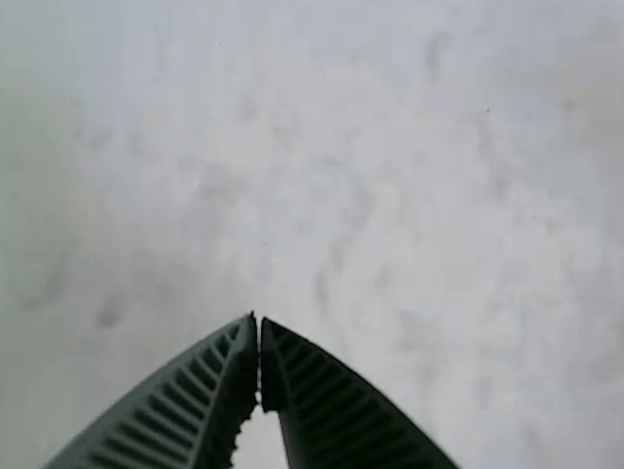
Q1. I'm checking: the spot at (255, 351) further than 20 centimetres from the camera? True or false?
A1. false

Q2. Given 30 centimetres, is the spot at (534, 269) nearer the camera than that? True or false?
A2. true

Q3. Estimate how far the spot at (255, 351) lies from the spot at (152, 316) in the physical scene. In centimetres, please.
A3. It's about 5.2 centimetres.

Q4. What's the depth to the spot at (191, 334)? In centimetres, please.
A4. That's 16.1 centimetres.

